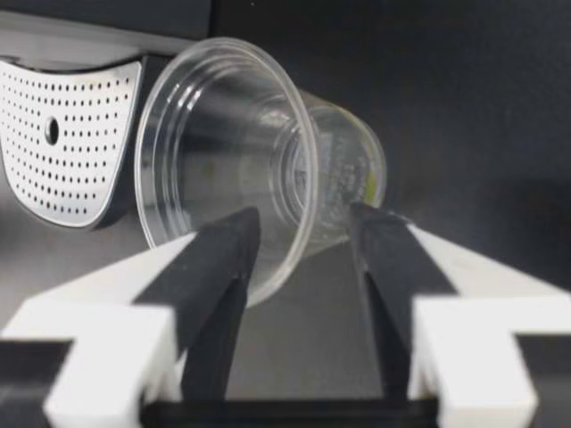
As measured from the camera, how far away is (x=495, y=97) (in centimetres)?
19.4

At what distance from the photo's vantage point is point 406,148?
217 mm

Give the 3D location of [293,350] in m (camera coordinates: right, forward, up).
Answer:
(0.005, 0.260, -0.059)

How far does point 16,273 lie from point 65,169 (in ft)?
0.55

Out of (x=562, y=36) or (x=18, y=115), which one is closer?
(x=562, y=36)

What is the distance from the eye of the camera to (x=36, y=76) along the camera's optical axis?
36.5 cm

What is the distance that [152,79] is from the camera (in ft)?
0.97

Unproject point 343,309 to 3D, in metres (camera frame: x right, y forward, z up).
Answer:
(0.026, 0.239, -0.037)

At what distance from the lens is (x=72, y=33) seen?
9.78 inches

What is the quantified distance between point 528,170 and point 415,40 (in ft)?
0.21

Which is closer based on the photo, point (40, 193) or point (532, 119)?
point (532, 119)

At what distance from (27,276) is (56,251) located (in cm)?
5.5

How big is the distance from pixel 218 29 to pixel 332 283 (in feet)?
0.46

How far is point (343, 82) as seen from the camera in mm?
235

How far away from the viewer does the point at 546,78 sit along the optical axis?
0.600 feet

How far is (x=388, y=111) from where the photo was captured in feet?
0.73
